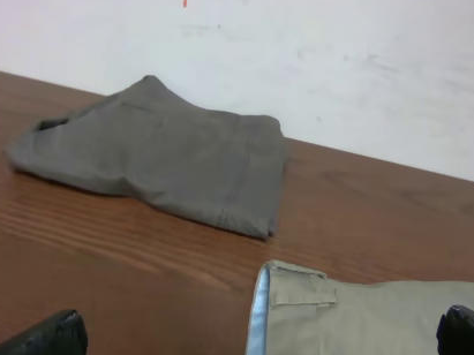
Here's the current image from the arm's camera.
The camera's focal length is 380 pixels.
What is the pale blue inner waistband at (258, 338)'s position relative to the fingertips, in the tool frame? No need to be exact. 3 mm left, 146 mm down, 133 mm forward
